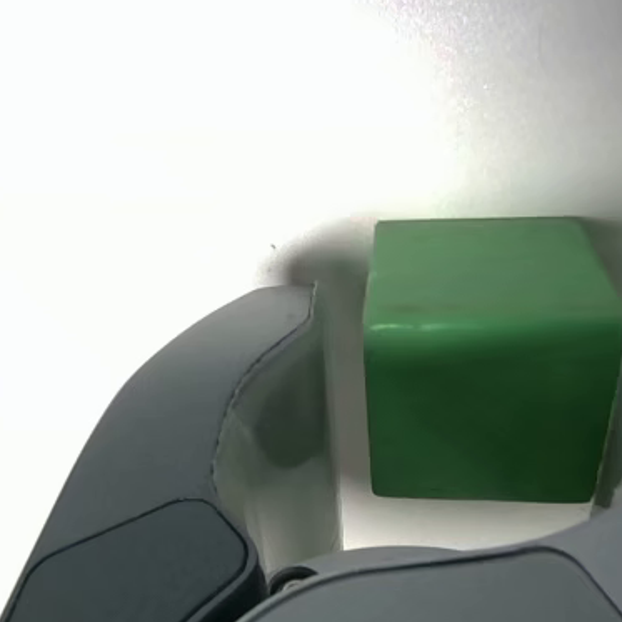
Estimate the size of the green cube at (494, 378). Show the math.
Actual size ~ 5.2 cm
Edge pixels: (494, 220), (494, 499)
Size in pixels = 499 - 220 = 279 px
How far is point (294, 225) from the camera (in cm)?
13.7
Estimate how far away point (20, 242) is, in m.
0.148
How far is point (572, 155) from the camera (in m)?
0.121
